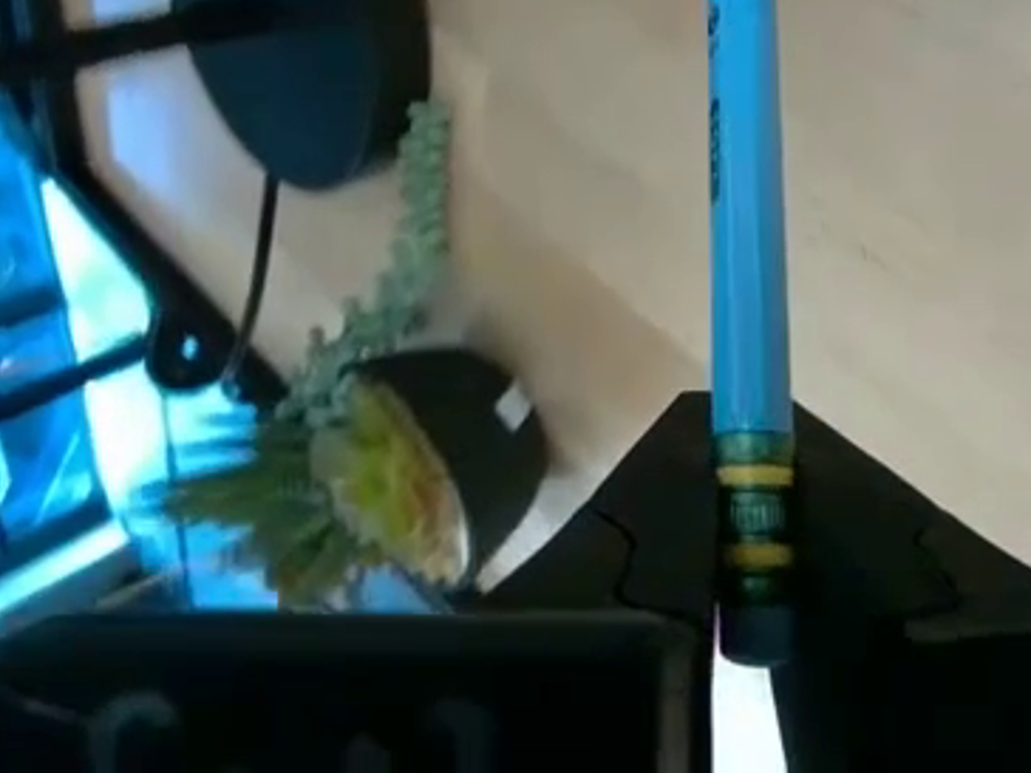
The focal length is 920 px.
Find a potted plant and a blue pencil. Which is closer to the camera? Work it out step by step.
Potted plant: pixel (386, 474), depth ≈ 33.1 cm
Blue pencil: pixel (749, 352), depth ≈ 8.9 cm
Comparison: 8.9 < 33.1
Closer: blue pencil
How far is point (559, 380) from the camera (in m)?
0.37
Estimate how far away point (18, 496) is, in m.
3.92
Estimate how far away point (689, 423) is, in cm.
9.3
